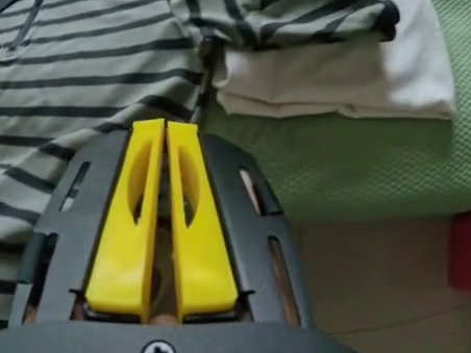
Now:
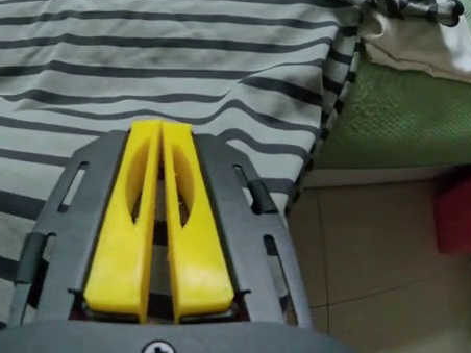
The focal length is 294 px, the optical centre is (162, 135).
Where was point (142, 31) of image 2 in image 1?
[11, 101]
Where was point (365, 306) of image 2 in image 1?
[343, 341]
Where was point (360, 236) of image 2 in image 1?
[346, 265]
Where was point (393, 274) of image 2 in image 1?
[384, 309]
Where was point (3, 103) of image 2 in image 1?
out of view
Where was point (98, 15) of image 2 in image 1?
out of view
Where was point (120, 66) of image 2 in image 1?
out of view
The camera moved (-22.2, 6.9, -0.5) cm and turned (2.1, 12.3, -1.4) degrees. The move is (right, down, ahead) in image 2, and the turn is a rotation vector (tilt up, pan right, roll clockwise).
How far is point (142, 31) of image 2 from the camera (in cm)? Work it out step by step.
Same point in image 1: (11, 101)
Lens distortion: too large to triangulate
Estimated depth ~ 28.4 cm
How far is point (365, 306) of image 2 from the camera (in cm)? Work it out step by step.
Same point in image 1: (343, 341)
Lens distortion: too large to triangulate
Estimated depth ~ 56.0 cm
